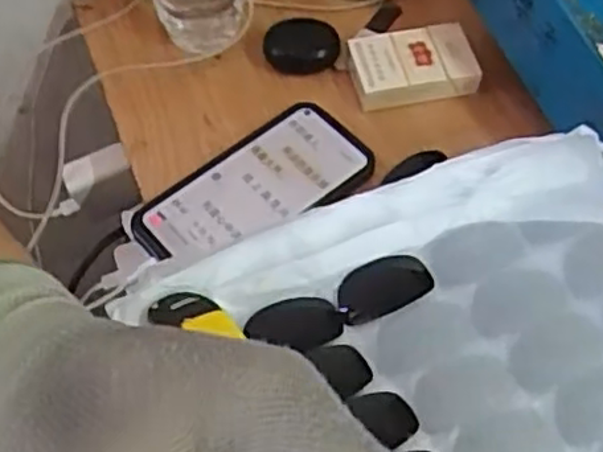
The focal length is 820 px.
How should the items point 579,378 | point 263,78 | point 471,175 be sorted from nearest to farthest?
point 579,378, point 471,175, point 263,78

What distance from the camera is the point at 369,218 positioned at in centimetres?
45.0

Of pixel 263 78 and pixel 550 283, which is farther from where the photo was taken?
pixel 263 78

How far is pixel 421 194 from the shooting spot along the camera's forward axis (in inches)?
18.17

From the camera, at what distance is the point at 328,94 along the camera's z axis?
0.62 metres

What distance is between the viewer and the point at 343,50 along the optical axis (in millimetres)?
631

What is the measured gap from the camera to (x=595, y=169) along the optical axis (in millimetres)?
477

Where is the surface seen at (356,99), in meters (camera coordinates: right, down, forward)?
(0.041, -0.095, 0.615)

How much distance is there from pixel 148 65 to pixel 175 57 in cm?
2.2

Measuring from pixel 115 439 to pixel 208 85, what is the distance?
1.590 ft

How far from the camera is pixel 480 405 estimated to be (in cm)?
41.6

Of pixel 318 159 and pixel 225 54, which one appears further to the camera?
pixel 225 54

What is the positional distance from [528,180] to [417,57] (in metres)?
0.17

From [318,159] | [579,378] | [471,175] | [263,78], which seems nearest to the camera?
[579,378]

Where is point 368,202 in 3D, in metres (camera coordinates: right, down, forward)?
(0.037, -0.013, 0.452)

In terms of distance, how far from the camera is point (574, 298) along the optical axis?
453mm

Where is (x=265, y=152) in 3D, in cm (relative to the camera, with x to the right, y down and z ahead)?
(-2.6, -5.2, 57.7)

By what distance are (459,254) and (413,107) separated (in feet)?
0.59

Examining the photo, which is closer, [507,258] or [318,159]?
[507,258]

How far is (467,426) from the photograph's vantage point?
0.41m

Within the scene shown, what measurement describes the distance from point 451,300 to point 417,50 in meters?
0.24

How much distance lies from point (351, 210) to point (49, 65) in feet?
1.34

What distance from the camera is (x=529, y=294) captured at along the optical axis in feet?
1.49
